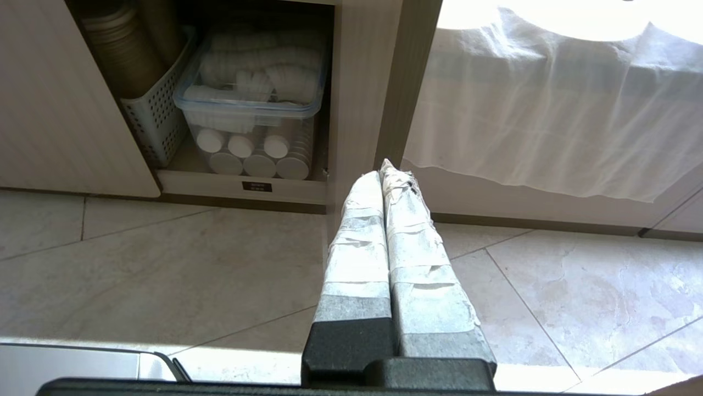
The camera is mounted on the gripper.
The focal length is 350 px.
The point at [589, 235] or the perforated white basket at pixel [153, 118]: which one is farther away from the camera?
point at [589, 235]
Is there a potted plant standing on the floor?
No, there is no potted plant on the floor.
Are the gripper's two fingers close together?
Yes, the two fingers are side by side, almost touching.
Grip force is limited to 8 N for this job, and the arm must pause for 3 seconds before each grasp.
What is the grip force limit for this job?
8 N
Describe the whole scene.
The camera looks past a gripper with two long, pale, tape-wrapped fingers toward cabinets along a tiled floor. On the left, an open lower cabinet holds bins filled with cups and other items. On the right, white fabric hangs down in front of the furniture, with bright light above it.
